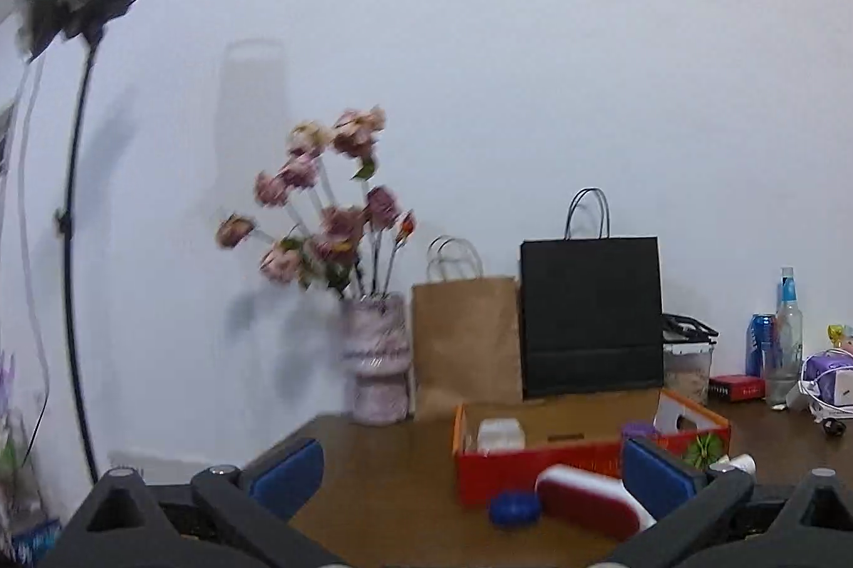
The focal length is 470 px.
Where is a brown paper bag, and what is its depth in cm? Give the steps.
Location: (467, 347)
Opposite edges: (412, 329), (517, 324)
Span in pixels = √((517 - 412)² + (329 - 324)²) = 105 px
Actual span ≈ 20.6 cm
Depth = focal length × actual span / span in pixels = 470 × 20.6 / 105 = 92.2 cm
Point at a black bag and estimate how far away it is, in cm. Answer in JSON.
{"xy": [592, 322], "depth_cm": 81.4}
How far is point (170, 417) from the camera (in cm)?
101.5
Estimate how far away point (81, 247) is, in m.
1.003
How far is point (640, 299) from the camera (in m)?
0.803
